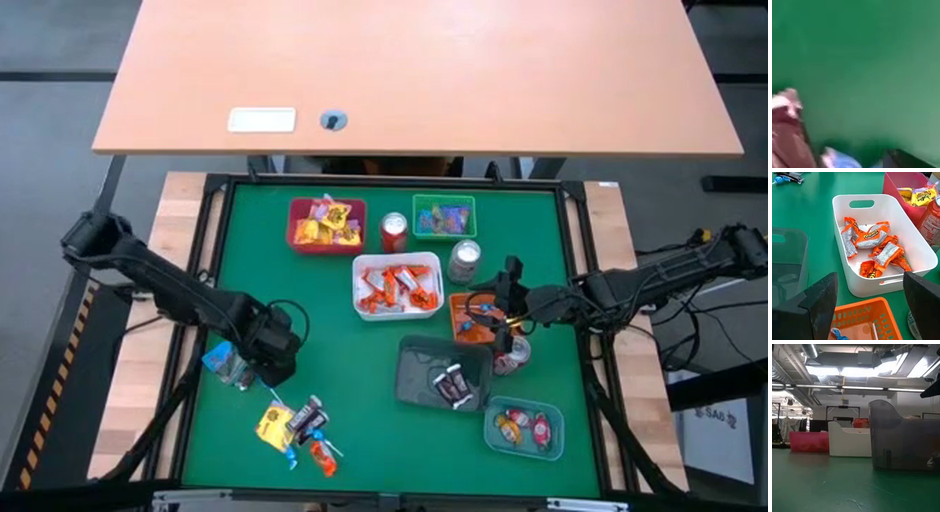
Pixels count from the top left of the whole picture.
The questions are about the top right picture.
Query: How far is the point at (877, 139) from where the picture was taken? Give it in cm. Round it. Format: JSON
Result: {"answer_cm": 15}
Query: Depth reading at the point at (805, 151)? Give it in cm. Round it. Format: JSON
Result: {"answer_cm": 14}
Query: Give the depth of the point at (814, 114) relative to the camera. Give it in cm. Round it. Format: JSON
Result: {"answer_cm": 14}
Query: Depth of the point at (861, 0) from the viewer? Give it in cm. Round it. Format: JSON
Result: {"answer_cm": 13}
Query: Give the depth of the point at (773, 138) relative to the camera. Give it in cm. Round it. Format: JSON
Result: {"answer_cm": 13}
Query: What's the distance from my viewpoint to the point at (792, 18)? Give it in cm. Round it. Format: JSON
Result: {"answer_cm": 13}
